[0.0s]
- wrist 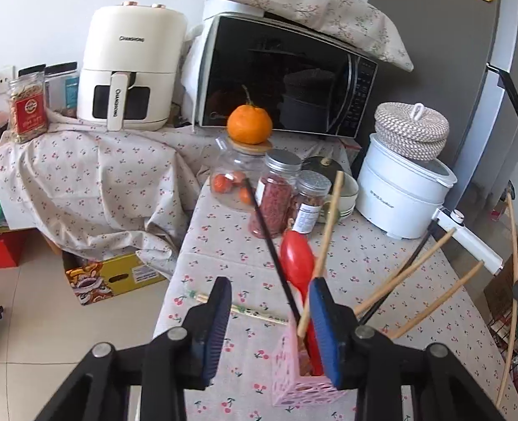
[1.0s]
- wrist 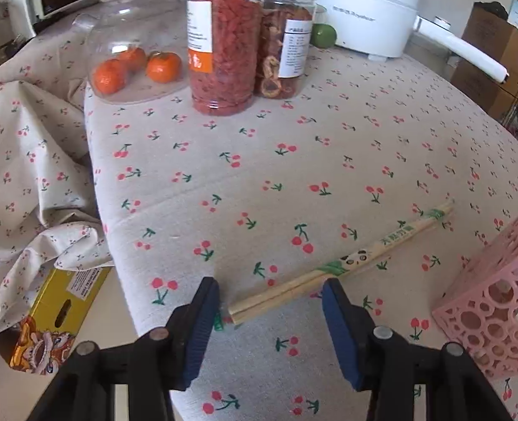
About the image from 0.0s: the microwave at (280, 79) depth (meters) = 0.517
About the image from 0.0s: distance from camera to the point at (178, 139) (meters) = 0.532
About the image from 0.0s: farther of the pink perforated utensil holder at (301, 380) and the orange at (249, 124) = orange
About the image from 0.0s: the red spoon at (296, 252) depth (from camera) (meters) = 0.191
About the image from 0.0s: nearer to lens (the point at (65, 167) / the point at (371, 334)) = point at (371, 334)
